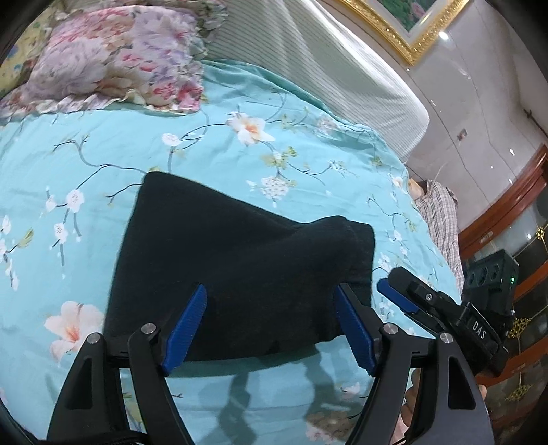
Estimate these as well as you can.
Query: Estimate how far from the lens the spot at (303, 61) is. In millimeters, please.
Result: 398 mm
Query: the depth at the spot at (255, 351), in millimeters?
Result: 141 mm
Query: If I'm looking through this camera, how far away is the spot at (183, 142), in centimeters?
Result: 28.2 cm
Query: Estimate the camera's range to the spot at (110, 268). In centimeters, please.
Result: 15.4 cm
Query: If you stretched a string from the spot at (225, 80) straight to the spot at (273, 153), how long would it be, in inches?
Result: 8.1 in
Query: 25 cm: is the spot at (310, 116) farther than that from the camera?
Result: yes
